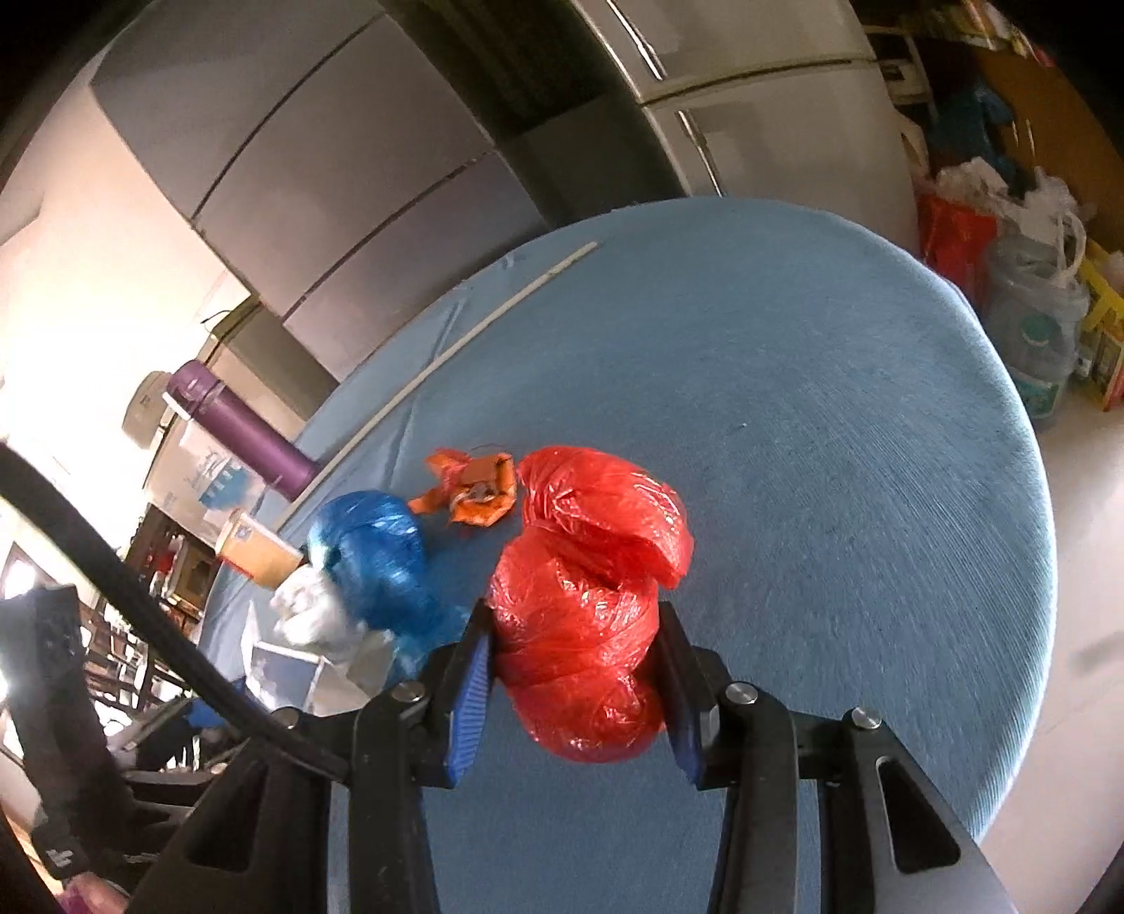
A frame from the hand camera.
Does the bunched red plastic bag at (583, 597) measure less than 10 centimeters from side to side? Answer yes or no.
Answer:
yes
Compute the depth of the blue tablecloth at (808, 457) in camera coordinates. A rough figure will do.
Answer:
about 7 inches
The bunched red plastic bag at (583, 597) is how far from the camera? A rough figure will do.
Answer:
about 4 inches
